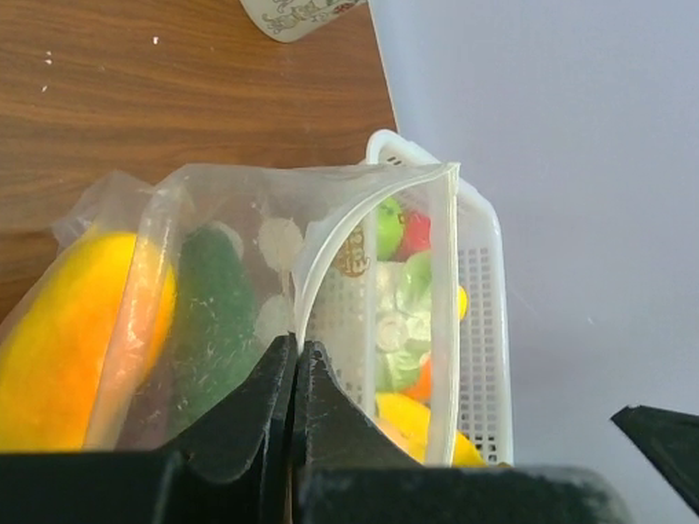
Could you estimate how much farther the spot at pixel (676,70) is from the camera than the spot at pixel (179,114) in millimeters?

141

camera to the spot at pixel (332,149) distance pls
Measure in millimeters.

579

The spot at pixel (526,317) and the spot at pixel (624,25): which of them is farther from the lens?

spot at pixel (526,317)

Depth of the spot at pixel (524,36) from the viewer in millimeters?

646

